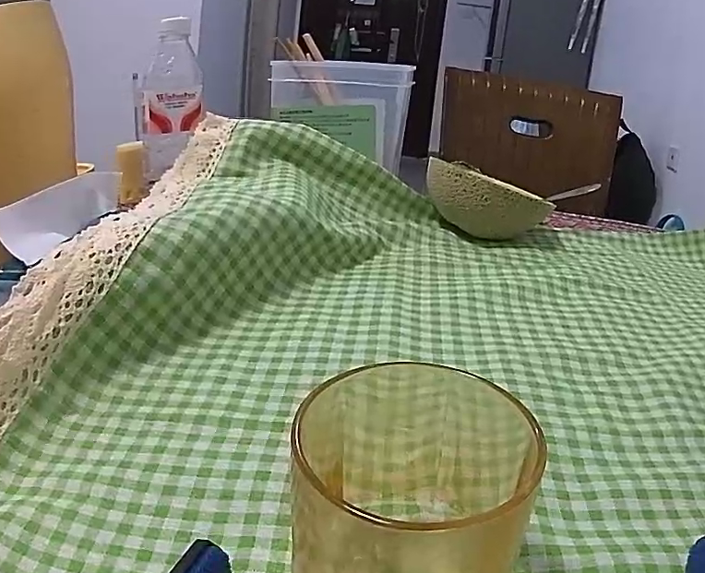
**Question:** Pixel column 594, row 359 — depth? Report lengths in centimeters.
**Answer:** About 36.5 centimeters

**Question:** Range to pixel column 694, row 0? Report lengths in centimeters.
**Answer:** About 162.3 centimeters

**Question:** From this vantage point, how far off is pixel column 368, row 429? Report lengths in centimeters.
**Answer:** About 18.8 centimeters

